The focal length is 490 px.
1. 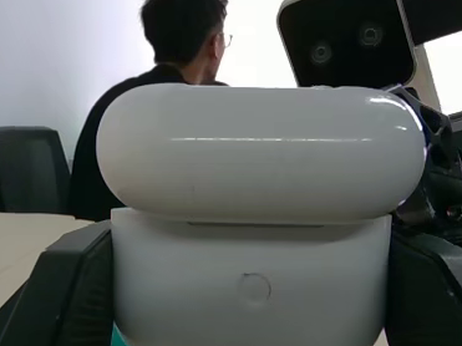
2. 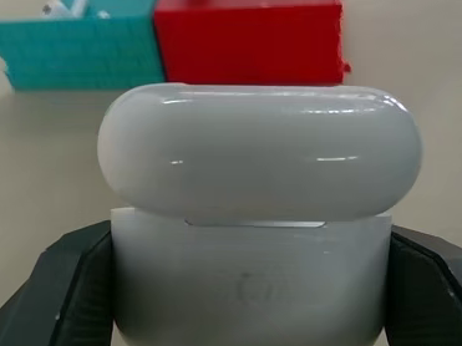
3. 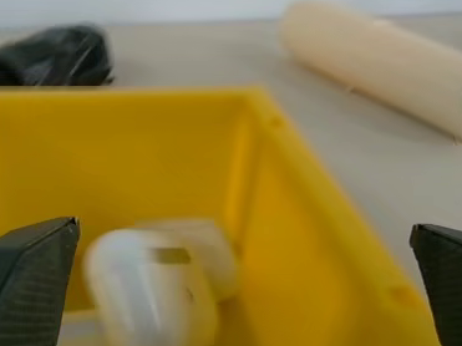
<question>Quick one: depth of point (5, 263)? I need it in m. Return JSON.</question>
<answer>{"answer_m": 0.068}</answer>
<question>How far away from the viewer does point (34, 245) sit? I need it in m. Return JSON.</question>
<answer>{"answer_m": 0.075}</answer>
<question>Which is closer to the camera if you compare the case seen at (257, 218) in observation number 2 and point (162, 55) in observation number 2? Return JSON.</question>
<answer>{"answer": "case seen at (257, 218) in observation number 2"}</answer>
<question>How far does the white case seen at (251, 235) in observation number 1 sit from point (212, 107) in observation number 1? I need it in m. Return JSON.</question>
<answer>{"answer_m": 0.023}</answer>
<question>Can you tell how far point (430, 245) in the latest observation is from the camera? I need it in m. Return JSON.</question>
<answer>{"answer_m": 0.094}</answer>
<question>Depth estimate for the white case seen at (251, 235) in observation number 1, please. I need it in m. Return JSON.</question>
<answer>{"answer_m": 0.085}</answer>
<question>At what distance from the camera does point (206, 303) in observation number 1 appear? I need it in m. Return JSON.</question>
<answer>{"answer_m": 0.085}</answer>
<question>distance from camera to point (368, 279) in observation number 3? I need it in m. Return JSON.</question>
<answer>{"answer_m": 0.131}</answer>
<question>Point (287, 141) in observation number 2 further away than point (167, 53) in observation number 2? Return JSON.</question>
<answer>{"answer": false}</answer>
